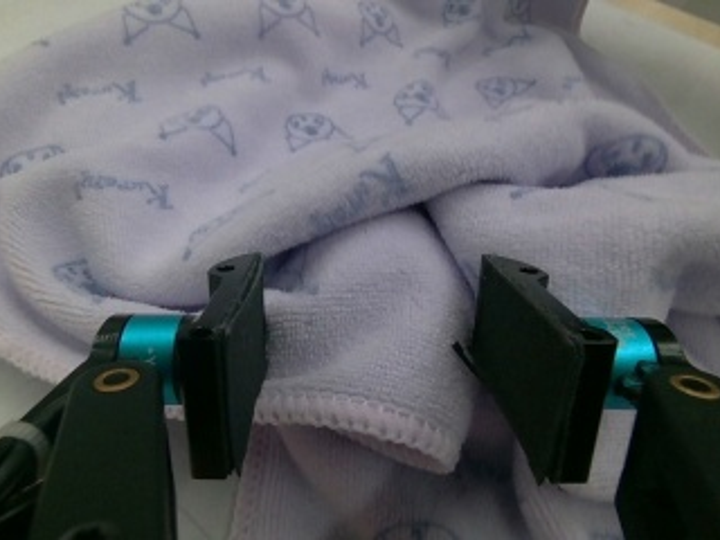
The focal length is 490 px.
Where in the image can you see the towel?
[320, 169]

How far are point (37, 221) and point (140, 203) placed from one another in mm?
26

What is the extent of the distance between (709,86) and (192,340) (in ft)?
1.10

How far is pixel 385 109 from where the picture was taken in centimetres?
20.8

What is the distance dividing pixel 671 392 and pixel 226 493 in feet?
0.26

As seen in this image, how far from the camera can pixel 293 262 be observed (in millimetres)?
125

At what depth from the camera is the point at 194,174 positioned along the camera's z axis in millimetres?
150

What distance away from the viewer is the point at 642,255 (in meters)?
0.12

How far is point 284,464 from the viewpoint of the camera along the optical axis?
0.331 ft

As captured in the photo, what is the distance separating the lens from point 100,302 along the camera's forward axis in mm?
105

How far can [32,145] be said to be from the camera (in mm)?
142

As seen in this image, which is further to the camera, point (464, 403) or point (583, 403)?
point (464, 403)

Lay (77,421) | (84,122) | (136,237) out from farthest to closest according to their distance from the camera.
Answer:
(84,122), (136,237), (77,421)

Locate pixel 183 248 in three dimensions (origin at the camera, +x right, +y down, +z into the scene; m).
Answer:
(-0.047, -0.006, 0.125)

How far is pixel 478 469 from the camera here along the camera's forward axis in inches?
4.14

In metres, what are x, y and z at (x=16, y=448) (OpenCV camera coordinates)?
(-0.044, 0.023, 0.059)

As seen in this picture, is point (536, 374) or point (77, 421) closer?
point (77, 421)

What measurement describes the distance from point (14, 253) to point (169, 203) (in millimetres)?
42
